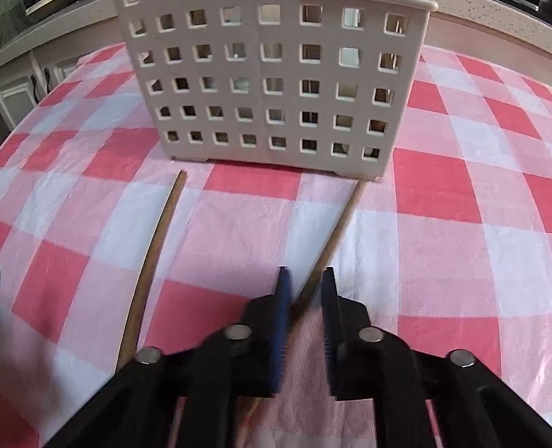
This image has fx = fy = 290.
**The brown chopstick at [337, 228]: less than 30 cm from camera?**
yes

**Work out whether the spot at [522, 29] or the spot at [435, 276] is the more distant one.**
the spot at [522, 29]

**Guess how far the spot at [255, 221] is from the lens. (Unit: cm)**
15.5 cm

**The spot at [182, 286] vs the beige utensil basket at [260, 50]: is the first one farther from the camera?**
yes

